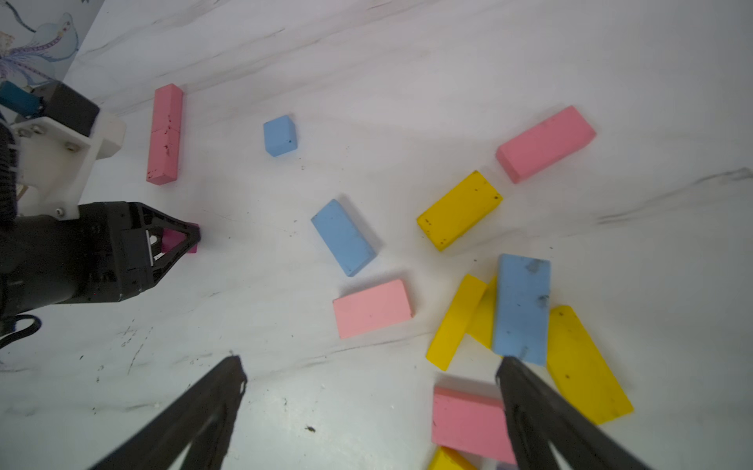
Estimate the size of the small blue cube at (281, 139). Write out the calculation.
Real size: about 3.5 cm
Endpoints: (273, 119), (286, 152)
Size in pixels = sqrt((286 - 273)^2 + (152 - 119)^2) = 35 px
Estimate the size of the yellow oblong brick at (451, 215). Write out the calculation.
Real size: about 6.2 cm
Endpoints: (427, 236), (490, 184)
Size in pixels = sqrt((490 - 427)^2 + (236 - 184)^2) = 82 px
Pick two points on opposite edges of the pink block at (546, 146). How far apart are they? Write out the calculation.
Real size: about 3.0 cm
Endpoints: (535, 126), (555, 161)
Size in pixels = sqrt((555 - 535)^2 + (161 - 126)^2) = 40 px
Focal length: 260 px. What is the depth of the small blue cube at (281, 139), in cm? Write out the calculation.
Distance = focal length * real size / size in pixels = 260 * 3.5 / 35 = 26.0 cm
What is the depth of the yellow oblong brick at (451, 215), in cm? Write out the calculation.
Distance = focal length * real size / size in pixels = 260 * 6.2 / 82 = 19.7 cm
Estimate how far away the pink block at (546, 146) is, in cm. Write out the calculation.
Distance = focal length * real size / size in pixels = 260 * 3.0 / 40 = 19.5 cm
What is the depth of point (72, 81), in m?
0.42
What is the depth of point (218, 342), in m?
0.25
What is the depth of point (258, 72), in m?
0.32
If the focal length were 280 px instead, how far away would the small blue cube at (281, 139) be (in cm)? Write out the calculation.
Distance = focal length * real size / size in pixels = 280 * 3.5 / 35 = 28.0 cm
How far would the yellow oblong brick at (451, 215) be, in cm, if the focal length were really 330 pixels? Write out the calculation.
Distance = focal length * real size / size in pixels = 330 * 6.2 / 82 = 25.0 cm
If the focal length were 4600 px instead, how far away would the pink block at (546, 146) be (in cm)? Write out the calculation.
Distance = focal length * real size / size in pixels = 4600 * 3.0 / 40 = 345.0 cm
